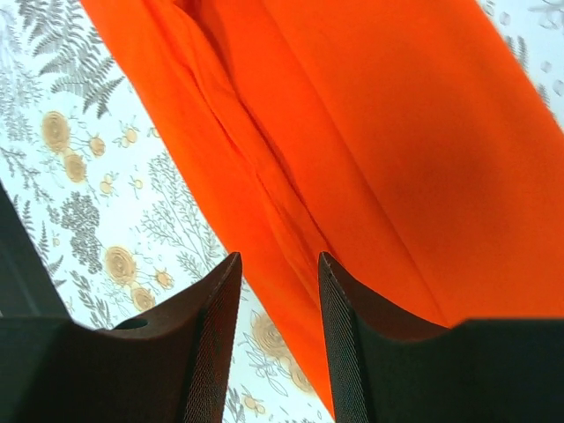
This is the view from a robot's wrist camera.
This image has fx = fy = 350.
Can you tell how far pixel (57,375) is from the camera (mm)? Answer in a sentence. Relative to the camera, pixel (57,375) sits at a depth of 34 mm.
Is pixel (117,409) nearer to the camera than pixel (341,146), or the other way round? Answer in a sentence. Of pixel (341,146) and pixel (117,409), nearest the camera position is pixel (117,409).
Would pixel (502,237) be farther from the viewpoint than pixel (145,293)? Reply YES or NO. NO.
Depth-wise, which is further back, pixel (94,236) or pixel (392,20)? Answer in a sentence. Seen from the camera, of pixel (94,236) and pixel (392,20) the further one is pixel (94,236).
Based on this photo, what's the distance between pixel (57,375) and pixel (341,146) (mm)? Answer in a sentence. Taking depth into account, pixel (57,375) and pixel (341,146) are 217 mm apart.
